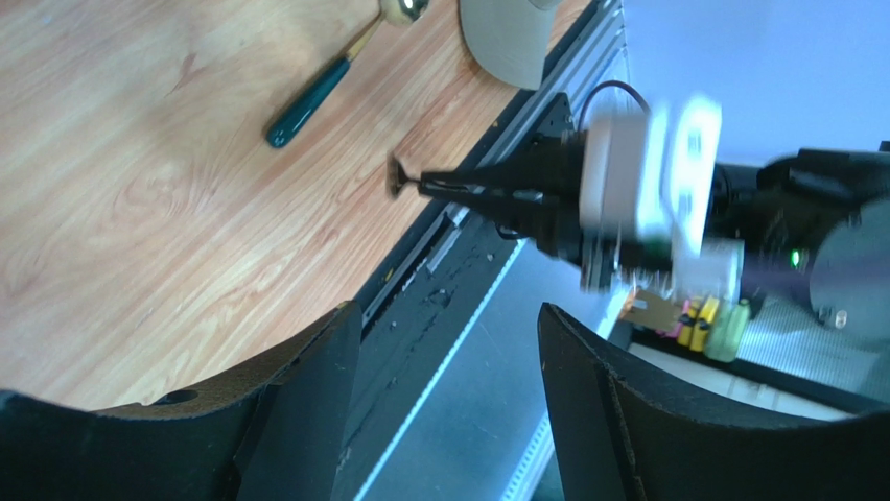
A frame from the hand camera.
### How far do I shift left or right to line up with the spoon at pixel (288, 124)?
The left-right offset of the spoon at pixel (288, 124) with respect to the end effector is 0.108 m to the left.

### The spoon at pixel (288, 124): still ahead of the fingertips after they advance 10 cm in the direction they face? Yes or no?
Yes.

